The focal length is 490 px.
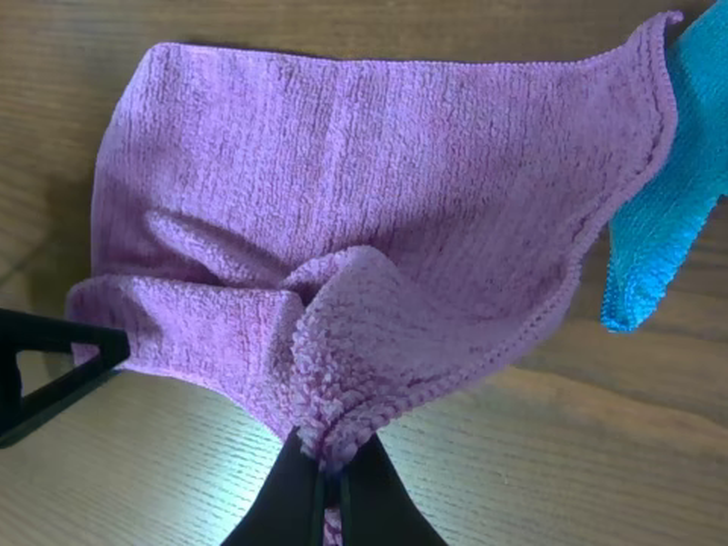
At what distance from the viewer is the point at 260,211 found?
0.257m

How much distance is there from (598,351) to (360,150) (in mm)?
141

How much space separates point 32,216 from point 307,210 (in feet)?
0.670

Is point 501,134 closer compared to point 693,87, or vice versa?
point 693,87

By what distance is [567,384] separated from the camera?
0.221 m

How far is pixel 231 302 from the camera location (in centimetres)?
24.0

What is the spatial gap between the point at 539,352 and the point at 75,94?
1.050ft

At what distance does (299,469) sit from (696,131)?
18.7 cm

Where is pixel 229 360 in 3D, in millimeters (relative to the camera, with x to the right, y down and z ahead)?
(-68, 44, 243)

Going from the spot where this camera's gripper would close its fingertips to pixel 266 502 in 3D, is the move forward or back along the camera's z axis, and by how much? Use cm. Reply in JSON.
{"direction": "back", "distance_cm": 3.1}

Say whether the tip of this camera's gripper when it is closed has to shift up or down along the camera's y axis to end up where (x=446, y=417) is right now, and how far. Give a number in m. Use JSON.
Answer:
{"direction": "down", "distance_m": 0.033}

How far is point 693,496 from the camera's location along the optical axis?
20.6 centimetres

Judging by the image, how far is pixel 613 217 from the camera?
0.672 feet

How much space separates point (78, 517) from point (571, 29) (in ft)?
1.248

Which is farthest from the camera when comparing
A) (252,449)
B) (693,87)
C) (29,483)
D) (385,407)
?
(29,483)

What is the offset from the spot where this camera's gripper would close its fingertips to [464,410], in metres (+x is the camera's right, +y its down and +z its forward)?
(0.054, 0.029, 0.137)

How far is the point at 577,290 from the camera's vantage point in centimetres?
22.2

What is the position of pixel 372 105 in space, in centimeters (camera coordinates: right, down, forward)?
(0.4, -8.3, 24.5)

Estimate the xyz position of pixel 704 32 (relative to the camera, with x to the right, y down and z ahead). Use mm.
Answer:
(122, -87, 187)

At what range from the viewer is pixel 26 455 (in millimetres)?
303

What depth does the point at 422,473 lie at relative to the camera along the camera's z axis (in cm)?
23.5

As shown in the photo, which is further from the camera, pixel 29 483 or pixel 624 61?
pixel 29 483

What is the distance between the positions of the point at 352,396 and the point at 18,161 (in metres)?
0.346

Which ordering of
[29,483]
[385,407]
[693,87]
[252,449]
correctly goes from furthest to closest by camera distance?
[29,483]
[252,449]
[693,87]
[385,407]

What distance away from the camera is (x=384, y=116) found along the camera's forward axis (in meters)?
0.242

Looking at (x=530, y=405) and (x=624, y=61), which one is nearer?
(x=624, y=61)

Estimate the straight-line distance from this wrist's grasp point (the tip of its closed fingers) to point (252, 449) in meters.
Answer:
0.183
